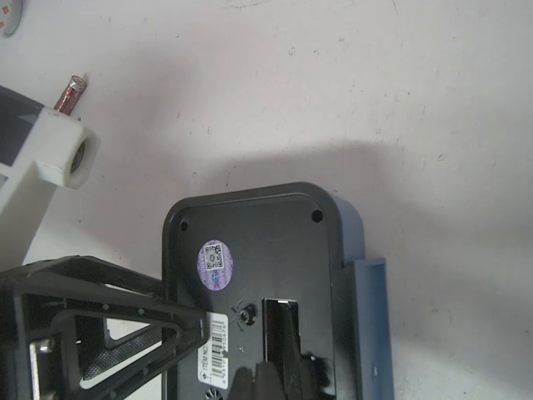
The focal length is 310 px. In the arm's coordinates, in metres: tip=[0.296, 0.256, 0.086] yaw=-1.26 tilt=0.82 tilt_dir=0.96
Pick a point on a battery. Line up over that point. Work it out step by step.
Battery: pixel (69, 98)
Going straight down, the gripper lands at: (277, 345)
Error right in the picture ≈ -0.218 m
Error up in the picture ≈ 0.173 m
Picture right, in the arm's axes = (cos(yaw), sin(yaw)) = (cos(-1.26), sin(-1.26)) = (0.306, -0.952)
Picture up, in the arm's axes = (-sin(yaw), cos(yaw)) = (0.952, 0.306)
Move = error right × picture right + error up × picture up = -0.218 × (0.306, -0.952) + 0.173 × (0.952, 0.306) = (0.098, 0.260) m
New position = tip + move = (0.296, 0.256) + (0.098, 0.260) = (0.394, 0.516) m
Length of the move = √(0.098² + 0.260²) = 0.278 m
Lined up to begin with (within 0.02 m)? 0.278 ≥ 0.02, so no
